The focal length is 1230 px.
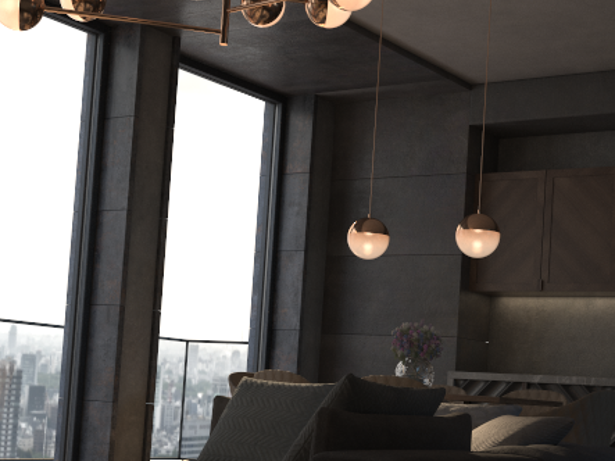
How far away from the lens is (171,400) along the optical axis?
27.7 feet

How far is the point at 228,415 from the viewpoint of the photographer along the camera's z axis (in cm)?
511

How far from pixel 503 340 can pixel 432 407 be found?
18.1 feet

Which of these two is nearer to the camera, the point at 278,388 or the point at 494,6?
the point at 278,388

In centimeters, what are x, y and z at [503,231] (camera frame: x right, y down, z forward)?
(141, 1, 884)

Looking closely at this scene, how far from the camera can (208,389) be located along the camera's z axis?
345 inches

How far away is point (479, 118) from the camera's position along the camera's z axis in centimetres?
893

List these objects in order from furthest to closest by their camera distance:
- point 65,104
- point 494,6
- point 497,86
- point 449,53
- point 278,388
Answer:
point 497,86 > point 449,53 > point 65,104 > point 494,6 > point 278,388

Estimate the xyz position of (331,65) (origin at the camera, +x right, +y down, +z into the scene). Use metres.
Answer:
(0.17, -1.14, 8.61)

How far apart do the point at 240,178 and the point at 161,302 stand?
4.99ft

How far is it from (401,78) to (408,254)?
4.26 ft

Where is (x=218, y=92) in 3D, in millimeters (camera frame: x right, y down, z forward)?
(-639, -990, 8962)

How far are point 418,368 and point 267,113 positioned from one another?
3390 mm

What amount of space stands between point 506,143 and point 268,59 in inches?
78.9

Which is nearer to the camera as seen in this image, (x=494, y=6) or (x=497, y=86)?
(x=494, y=6)

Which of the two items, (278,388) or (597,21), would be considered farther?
(597,21)

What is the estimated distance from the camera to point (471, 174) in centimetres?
899

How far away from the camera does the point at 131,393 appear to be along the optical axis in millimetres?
7739

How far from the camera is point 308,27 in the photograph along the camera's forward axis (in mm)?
7757

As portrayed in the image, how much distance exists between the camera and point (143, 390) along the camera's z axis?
25.7ft

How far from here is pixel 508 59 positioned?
831 cm

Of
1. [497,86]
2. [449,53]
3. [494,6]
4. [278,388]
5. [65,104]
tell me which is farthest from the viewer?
[497,86]

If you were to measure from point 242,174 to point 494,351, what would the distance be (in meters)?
2.30
